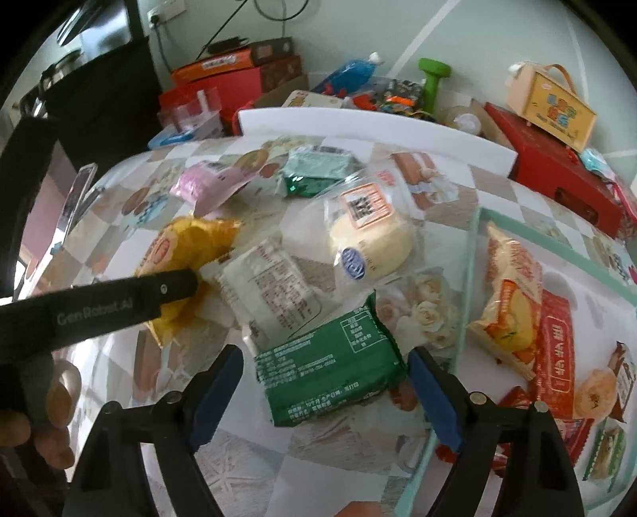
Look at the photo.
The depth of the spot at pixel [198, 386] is 8 centimeters.
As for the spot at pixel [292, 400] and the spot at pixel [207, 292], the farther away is the spot at pixel [207, 292].
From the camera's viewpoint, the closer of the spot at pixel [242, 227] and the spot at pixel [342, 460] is the spot at pixel [342, 460].
